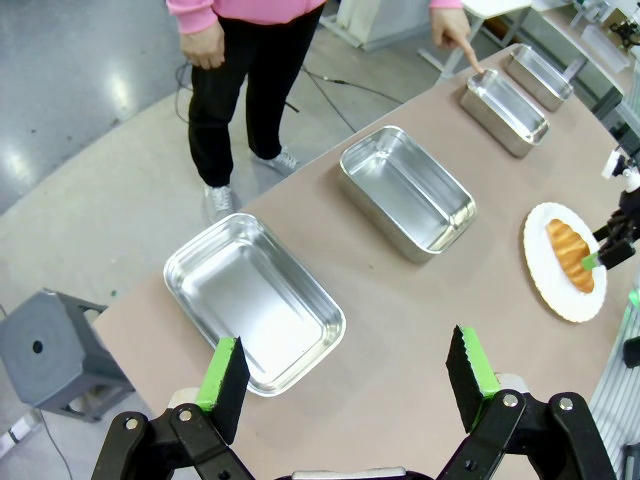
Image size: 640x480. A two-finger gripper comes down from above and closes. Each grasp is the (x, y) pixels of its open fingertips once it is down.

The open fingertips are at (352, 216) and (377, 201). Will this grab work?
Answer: Yes

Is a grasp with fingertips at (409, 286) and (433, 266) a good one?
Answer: No

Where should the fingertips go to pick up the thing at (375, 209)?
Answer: [[360, 230], [398, 217]]

